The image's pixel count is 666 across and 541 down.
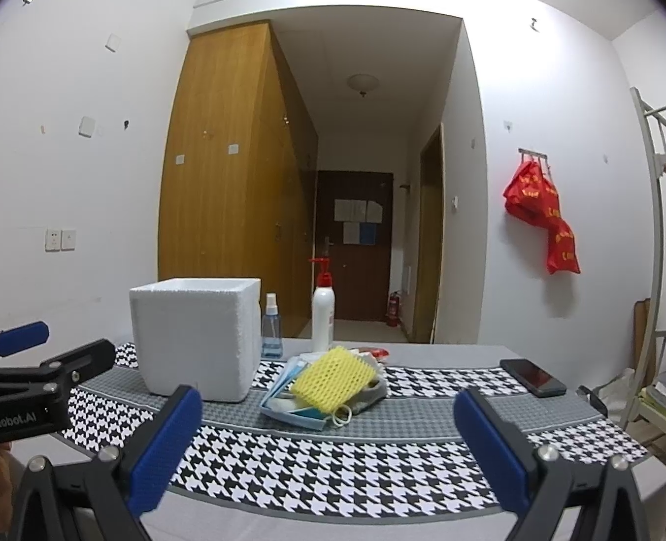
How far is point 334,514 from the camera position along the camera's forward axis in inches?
7.52

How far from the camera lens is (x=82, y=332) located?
0.991m

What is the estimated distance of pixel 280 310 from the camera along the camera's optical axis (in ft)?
8.059

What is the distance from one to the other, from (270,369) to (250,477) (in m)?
0.283

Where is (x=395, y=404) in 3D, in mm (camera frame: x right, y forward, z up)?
(91, 398, -192)

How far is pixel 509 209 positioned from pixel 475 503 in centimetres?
144.3

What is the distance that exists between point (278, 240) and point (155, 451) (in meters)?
2.267

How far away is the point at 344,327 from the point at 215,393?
341.1cm

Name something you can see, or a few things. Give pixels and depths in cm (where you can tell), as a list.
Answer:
- small blue spray bottle (271, 333): 57.6 cm
- black phone (532, 376): 44.3 cm
- yellow foam net (334, 378)
- grey cloth (371, 393): 38.1 cm
- white foam box (195, 335): 36.7 cm
- white pump bottle (322, 311): 53.4 cm

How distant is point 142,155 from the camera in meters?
1.360

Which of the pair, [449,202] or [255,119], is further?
[449,202]

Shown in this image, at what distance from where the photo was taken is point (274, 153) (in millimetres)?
2014

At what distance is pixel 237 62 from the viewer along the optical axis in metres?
1.512

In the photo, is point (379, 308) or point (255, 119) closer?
point (255, 119)

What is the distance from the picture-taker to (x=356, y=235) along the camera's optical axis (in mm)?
4039

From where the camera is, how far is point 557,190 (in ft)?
4.272

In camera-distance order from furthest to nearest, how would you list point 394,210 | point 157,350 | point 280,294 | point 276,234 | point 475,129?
1. point 394,210
2. point 280,294
3. point 276,234
4. point 475,129
5. point 157,350

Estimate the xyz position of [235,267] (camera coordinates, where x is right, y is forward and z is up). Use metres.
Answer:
(-0.529, 1.588, 0.025)
